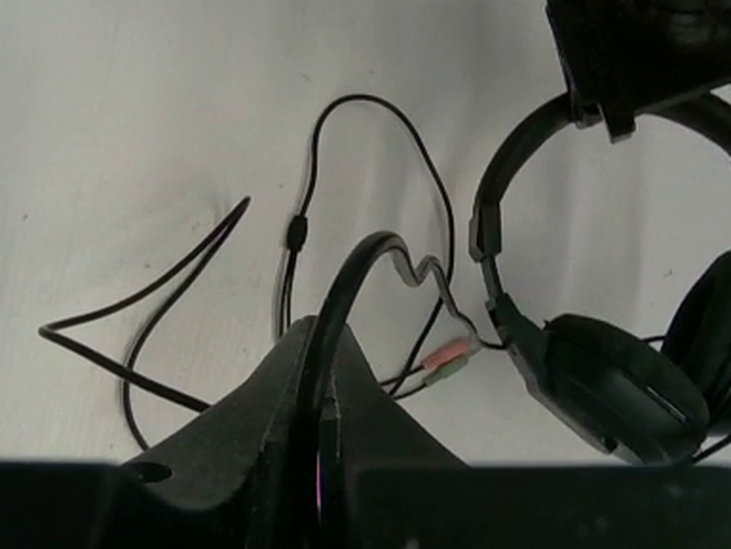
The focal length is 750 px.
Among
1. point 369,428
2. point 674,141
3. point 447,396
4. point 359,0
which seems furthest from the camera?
point 674,141

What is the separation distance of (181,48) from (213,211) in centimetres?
9.2

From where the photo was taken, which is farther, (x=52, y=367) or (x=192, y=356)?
(x=192, y=356)

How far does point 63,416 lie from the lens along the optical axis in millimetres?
377

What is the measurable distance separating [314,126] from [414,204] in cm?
8.2

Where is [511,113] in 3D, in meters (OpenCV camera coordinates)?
(0.101, -0.111, 0.511)

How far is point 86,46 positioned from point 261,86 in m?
0.097

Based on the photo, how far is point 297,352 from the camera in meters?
0.125

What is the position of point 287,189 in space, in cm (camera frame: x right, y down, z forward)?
(-4.6, -5.0, 43.4)

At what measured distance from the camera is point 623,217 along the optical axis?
0.561 meters

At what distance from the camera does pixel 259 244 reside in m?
0.426

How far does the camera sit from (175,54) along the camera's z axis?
0.403 metres

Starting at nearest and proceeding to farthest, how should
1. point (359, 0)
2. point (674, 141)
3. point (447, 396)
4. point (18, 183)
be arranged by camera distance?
point (18, 183)
point (359, 0)
point (447, 396)
point (674, 141)

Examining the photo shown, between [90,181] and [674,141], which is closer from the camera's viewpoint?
[90,181]

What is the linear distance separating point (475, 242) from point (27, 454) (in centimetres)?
24.9

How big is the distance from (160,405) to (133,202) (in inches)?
4.32

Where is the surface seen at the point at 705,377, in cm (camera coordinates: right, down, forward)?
(16.1, 4.9, 35.5)

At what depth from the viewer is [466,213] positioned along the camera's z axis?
0.493 meters

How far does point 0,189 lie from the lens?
36.3cm

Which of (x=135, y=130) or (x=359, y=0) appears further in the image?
(x=359, y=0)

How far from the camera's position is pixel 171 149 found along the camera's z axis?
40.2 cm

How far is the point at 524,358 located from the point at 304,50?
22.2 cm

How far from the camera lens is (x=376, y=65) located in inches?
18.21
